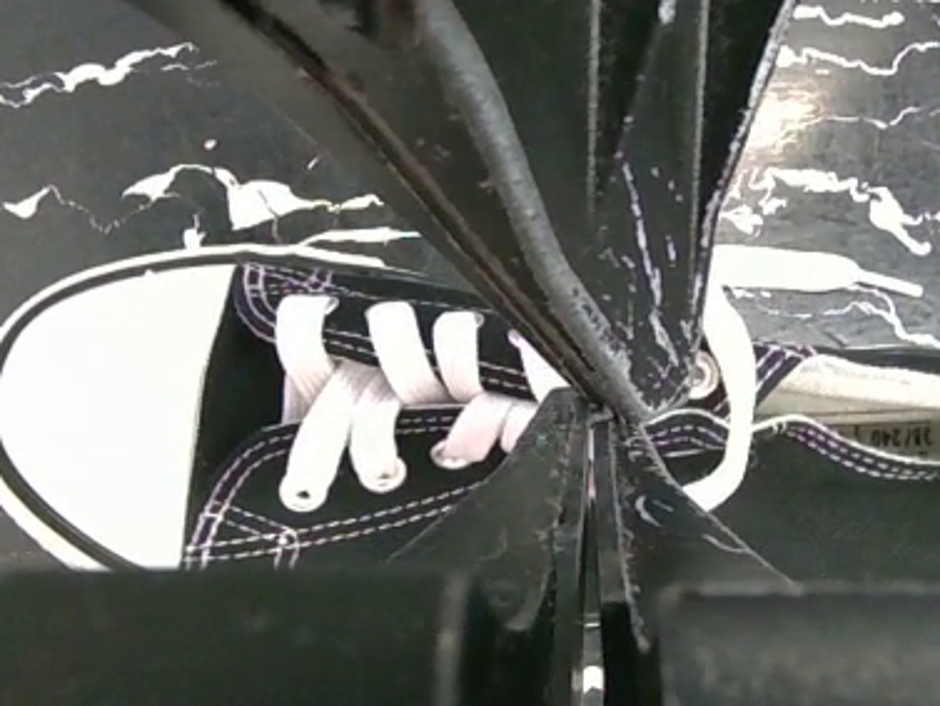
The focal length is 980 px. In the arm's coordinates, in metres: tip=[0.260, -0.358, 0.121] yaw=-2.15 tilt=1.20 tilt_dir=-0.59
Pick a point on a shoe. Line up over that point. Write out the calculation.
Shoe: at (195, 410)
Going straight down, the gripper lands at: (599, 421)
Error right in the image ≈ -0.083 m
Error up in the image ≈ 0.012 m
Image right, in the arm's axes = (cos(yaw), sin(yaw)) = (cos(-2.15), sin(-2.15)) = (-0.547, -0.837)
Image up, in the arm's axes = (-sin(yaw), cos(yaw)) = (0.837, -0.547)
Move = error right × image right + error up × image up = -0.083 × (-0.547, -0.837) + 0.012 × (0.837, -0.547) = (0.055, 0.063) m
Goal = tip + move = (0.260, -0.358) + (0.055, 0.063) = (0.315, -0.295) m
Distance to move = √(0.055² + 0.063²) = 0.084 m
Already lined up (within 0.02 m)? 0.084 ≥ 0.02, so no
